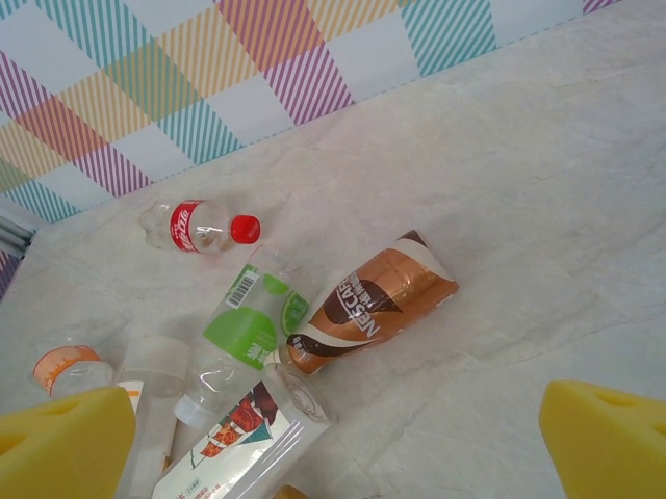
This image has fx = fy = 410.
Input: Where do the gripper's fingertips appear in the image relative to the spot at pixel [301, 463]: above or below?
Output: above
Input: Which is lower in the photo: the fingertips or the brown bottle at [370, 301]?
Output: the fingertips
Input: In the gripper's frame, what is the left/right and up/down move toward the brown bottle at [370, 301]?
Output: right: 28 mm, down: 88 mm
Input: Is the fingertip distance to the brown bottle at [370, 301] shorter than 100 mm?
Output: no
